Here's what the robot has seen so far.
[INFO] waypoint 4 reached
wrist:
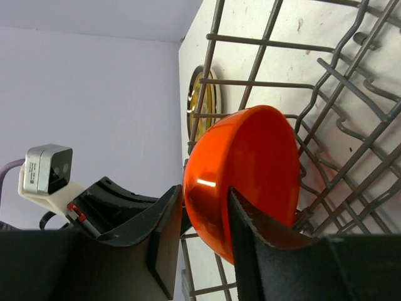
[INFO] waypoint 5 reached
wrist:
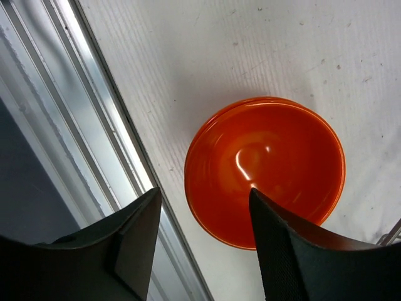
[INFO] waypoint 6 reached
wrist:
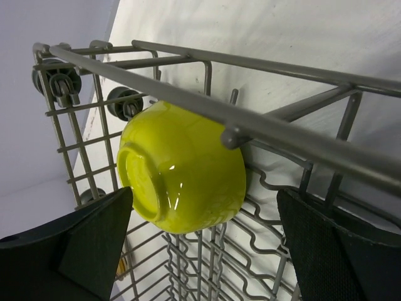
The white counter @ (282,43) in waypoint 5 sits 0.203 metres from the camera.
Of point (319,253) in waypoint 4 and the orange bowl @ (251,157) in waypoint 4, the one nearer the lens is point (319,253) in waypoint 4.
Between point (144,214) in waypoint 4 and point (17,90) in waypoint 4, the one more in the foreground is point (144,214) in waypoint 4.
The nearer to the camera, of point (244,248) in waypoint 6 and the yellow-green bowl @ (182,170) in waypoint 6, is the yellow-green bowl @ (182,170) in waypoint 6.
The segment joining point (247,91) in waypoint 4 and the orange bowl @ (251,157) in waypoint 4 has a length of 0.051 metres.
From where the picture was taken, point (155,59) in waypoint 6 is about 0.119 metres away.
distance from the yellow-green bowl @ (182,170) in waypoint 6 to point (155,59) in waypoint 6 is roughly 0.060 metres
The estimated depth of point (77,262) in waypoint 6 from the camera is 0.085 metres.
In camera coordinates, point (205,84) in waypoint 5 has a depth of 0.211 metres.
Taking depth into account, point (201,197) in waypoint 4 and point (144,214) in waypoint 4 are 0.043 metres apart.
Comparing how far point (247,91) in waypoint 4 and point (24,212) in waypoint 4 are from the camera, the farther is point (24,212) in waypoint 4.
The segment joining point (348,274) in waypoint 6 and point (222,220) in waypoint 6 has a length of 0.107 metres.
